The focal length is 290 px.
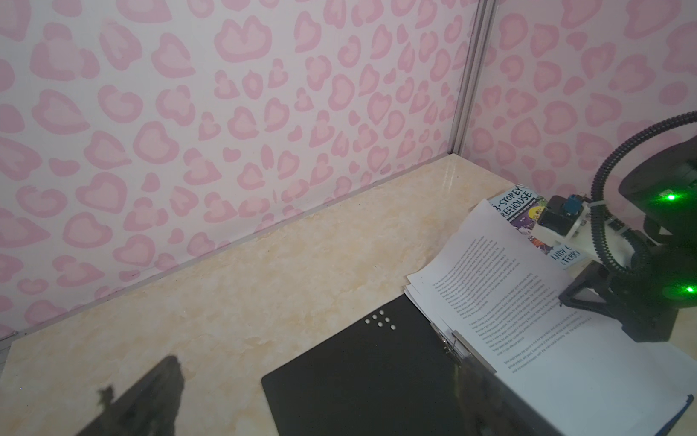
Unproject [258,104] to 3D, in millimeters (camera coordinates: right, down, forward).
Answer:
(-180, -208, 541)

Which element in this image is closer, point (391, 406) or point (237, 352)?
point (391, 406)

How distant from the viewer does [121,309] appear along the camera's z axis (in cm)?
49.9

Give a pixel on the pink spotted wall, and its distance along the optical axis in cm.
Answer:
(183, 86), 45.3 cm

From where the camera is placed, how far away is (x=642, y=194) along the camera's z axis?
0.920ft

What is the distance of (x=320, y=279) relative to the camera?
0.558 m

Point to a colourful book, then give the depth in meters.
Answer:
[516,208], 0.675 meters

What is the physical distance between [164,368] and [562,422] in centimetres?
49.5

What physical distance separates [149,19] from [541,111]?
83.4 cm

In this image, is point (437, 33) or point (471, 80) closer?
point (437, 33)

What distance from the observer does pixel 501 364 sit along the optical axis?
0.452 m

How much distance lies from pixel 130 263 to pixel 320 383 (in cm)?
43.9

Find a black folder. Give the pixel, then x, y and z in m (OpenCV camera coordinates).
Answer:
(360, 387), at (0.014, 0.225, 0.419)

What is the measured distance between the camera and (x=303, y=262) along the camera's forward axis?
1.934 feet

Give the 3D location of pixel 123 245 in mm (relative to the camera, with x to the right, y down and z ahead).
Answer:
(-441, 50, 514)

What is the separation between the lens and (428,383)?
428 mm

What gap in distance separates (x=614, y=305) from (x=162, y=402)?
0.414 m

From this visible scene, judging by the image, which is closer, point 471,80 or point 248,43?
point 248,43

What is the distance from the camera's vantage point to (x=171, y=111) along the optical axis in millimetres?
459

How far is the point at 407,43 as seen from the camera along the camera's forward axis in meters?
0.672

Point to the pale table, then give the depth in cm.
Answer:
(228,299), 52.1 cm
